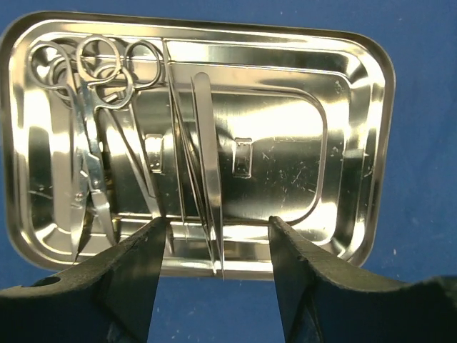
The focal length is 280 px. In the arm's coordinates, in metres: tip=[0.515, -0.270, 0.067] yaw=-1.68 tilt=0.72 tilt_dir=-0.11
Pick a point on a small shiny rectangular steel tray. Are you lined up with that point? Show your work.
Small shiny rectangular steel tray: pixel (297, 100)
Where the gripper would land if it went straight down: (219, 201)
Offset right in the picture ≈ 0.051 m
Offset up in the picture ≈ 0.068 m
Picture right, in the arm's axes = (cos(yaw), sin(yaw)) = (cos(-1.68), sin(-1.68)) = (-0.109, -0.994)
Picture up, in the arm's axes = (-sin(yaw), cos(yaw)) = (0.994, -0.109)
Move = offset right × picture right + offset up × picture up = 0.051 × (-0.109, -0.994) + 0.068 × (0.994, -0.109) = (0.062, -0.058) m
Target = tip + move = (0.515, -0.270) + (0.062, -0.058) = (0.577, -0.328) m
Distance to move = √(0.062² + (-0.058)²) = 0.085 m
Lined up (within 0.02 m)? 0.085 ≥ 0.02, so no
